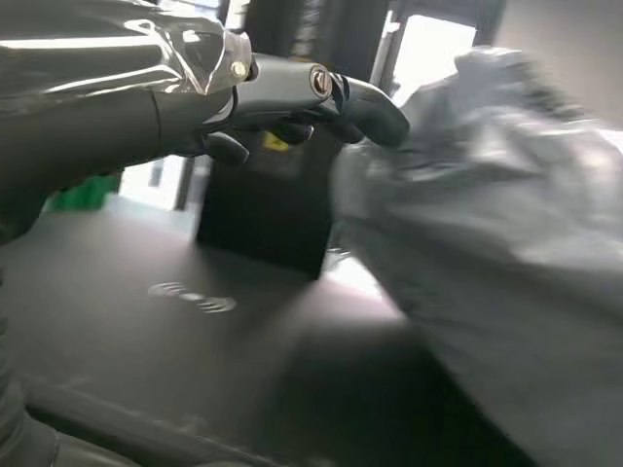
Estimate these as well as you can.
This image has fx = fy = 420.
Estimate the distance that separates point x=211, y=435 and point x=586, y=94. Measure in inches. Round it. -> I get 135 inches.
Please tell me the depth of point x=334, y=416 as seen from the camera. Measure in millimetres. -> I'd say 187 millimetres.
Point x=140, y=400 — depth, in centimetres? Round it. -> Roughly 16 centimetres from the viewpoint.
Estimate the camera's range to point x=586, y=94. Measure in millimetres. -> Somewhere near 2844 millimetres.
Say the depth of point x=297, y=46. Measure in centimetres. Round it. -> Looks like 42 centimetres.
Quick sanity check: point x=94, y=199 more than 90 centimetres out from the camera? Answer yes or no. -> no
